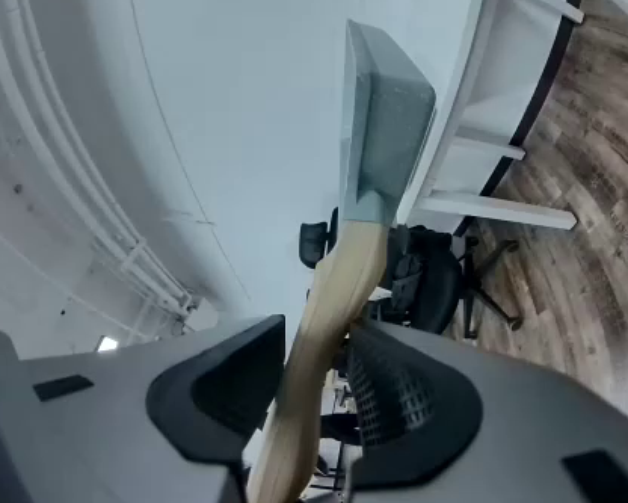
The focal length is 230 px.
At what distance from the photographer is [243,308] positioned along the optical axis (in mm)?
4149

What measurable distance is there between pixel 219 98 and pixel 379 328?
138.0cm

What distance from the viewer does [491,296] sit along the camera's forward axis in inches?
46.91

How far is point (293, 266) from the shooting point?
2421 mm

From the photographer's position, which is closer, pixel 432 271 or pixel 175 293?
pixel 432 271

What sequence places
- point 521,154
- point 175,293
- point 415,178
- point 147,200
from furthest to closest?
point 175,293
point 147,200
point 521,154
point 415,178

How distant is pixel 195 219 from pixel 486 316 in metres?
2.439

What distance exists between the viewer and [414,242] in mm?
1132

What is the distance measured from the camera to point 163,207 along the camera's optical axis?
6.612ft

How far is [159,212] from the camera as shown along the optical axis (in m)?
2.096

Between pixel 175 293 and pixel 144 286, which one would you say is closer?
pixel 144 286

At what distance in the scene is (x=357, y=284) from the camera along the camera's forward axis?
0.106m

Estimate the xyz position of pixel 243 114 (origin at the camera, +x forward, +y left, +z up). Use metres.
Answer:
(1.089, 0.400, 0.751)

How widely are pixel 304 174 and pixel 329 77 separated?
623 millimetres

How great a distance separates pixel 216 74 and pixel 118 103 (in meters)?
0.916

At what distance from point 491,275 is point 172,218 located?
2.744 metres

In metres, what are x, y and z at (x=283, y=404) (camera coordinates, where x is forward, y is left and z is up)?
(0.114, 0.016, -0.081)

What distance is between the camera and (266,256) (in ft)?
7.699

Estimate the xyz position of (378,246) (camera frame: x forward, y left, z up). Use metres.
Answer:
(0.104, -0.030, 0.002)

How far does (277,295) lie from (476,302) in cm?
246.4

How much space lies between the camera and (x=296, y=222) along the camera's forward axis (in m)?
1.800

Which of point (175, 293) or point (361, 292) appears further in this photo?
point (175, 293)

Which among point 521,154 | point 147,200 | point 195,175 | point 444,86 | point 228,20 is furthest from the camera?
point 147,200
